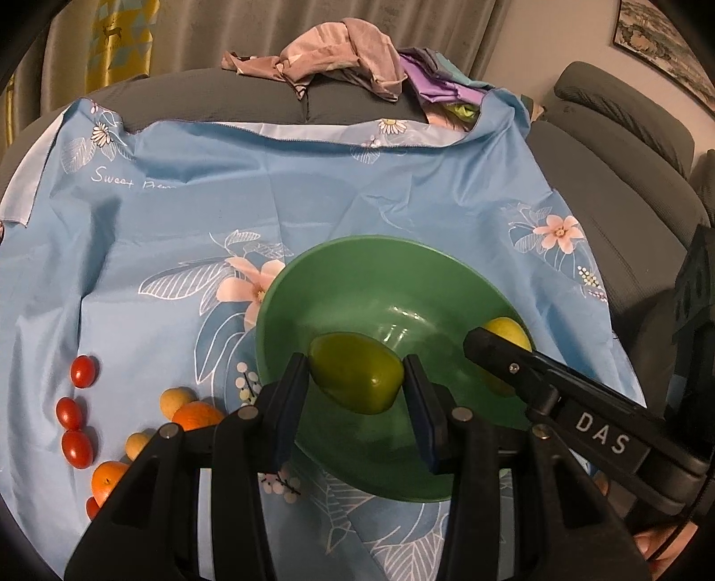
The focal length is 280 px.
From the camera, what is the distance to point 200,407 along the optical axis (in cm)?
14.7

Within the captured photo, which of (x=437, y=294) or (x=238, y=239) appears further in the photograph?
(x=238, y=239)

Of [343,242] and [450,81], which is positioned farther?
[450,81]

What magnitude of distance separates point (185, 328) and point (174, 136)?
0.355 metres

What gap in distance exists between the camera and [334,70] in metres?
0.417

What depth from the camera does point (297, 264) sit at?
186 millimetres

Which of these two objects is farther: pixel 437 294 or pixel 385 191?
pixel 385 191

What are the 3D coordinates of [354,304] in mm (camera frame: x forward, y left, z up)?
(229, 4, -10)

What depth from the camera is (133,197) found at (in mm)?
318

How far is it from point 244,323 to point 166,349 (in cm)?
7.8

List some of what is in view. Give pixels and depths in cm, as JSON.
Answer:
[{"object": "green bowl", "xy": [286, 286], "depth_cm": 17.7}, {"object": "cloth", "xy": [178, 232], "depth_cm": 28.9}, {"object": "sofa", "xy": [224, 100], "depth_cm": 35.5}, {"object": "green fruit", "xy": [355, 378], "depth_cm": 10.7}]

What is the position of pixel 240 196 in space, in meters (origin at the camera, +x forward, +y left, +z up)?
(0.371, 0.179, 0.145)

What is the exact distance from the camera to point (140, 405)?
0.503 ft

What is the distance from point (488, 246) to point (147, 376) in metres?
0.503

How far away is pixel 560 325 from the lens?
32.7 centimetres

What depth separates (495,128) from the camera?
1.486ft

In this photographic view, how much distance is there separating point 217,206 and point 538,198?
25.50 inches

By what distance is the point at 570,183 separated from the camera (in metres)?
0.484
